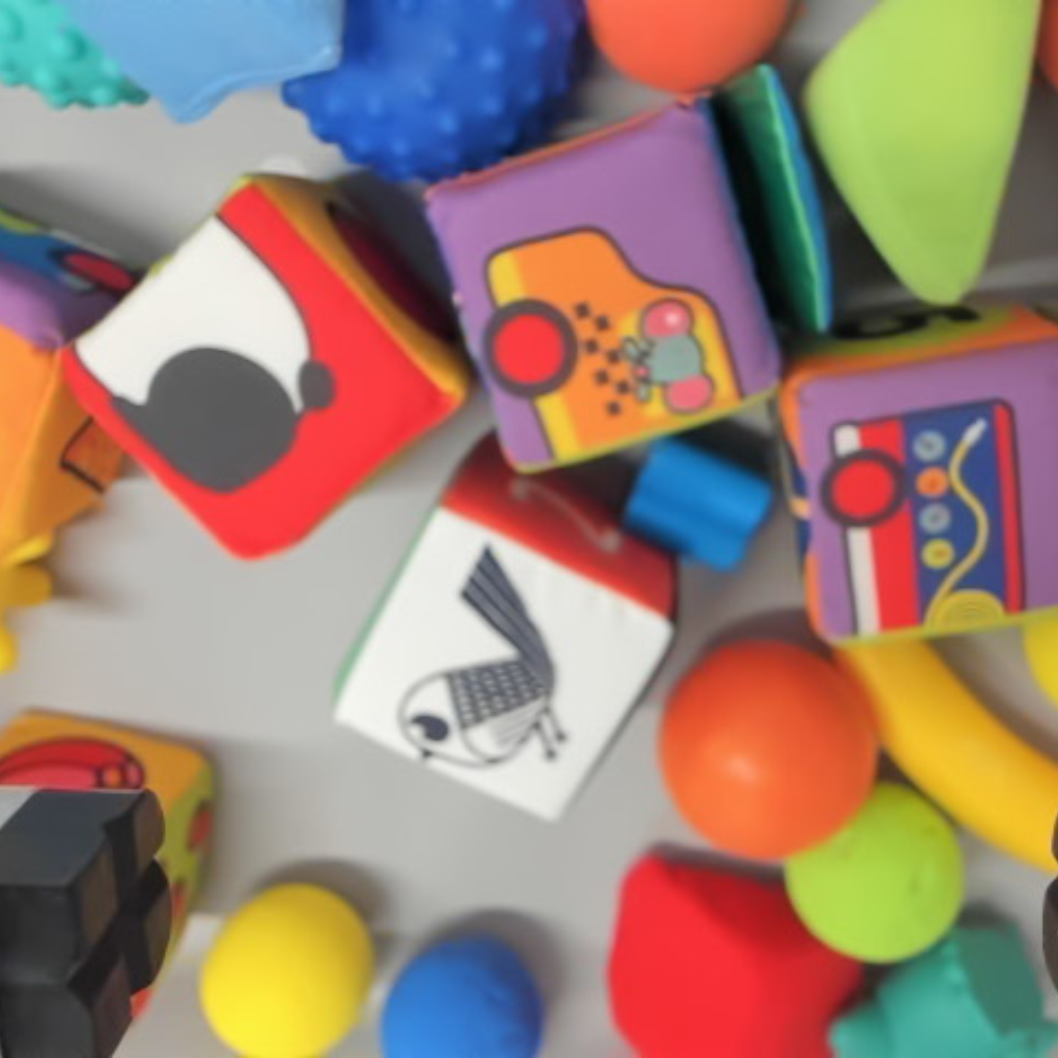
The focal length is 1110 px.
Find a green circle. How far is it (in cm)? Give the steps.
Pixel: (878, 891)
Endpoints: (819, 938), (950, 826)
Size in pixels = √((950 − 819)² + (938 − 826)²) = 172 px
Physical size ≈ 6.0 cm
Distance from the camera = focal length × physical size ÷ size in pixels = 1110 × 6.0 ÷ 172 = 38.7 cm
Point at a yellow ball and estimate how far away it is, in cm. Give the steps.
Pixel: (285, 981)
Endpoints: (203, 970), (371, 970)
Size in pixels = 371 − 203 = 168 px
Physical size ≈ 6.0 cm
Distance from the camera = focal length × physical size ÷ size in pixels = 1110 × 6.0 ÷ 168 = 39.6 cm
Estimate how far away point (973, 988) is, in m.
0.40
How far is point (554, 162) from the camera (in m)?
0.28
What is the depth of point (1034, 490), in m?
0.31
